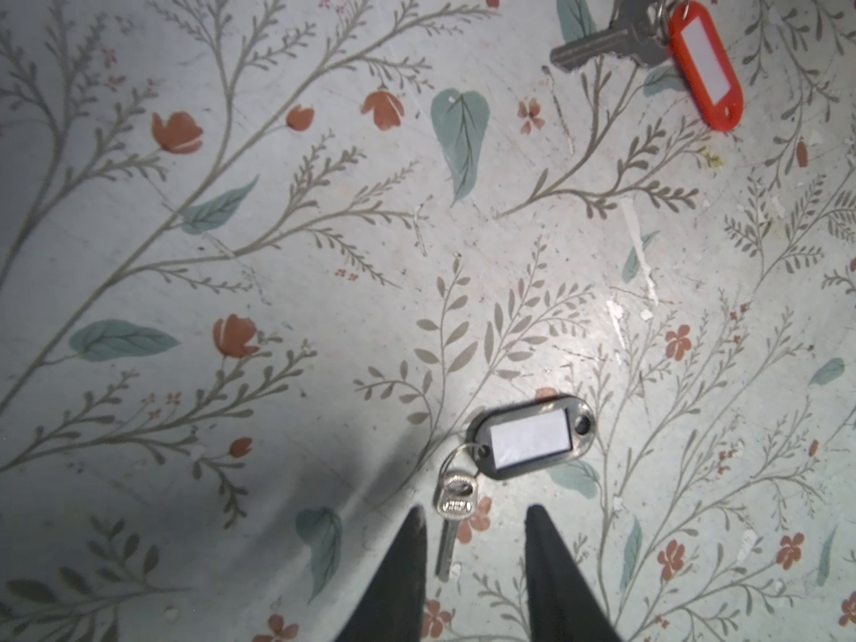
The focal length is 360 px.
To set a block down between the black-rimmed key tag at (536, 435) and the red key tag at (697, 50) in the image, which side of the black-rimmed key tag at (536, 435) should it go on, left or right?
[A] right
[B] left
A
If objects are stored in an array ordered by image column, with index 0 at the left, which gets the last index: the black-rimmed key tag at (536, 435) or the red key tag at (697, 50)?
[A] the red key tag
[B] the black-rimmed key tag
A
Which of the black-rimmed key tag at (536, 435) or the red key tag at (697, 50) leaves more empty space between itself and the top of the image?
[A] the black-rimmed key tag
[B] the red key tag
A
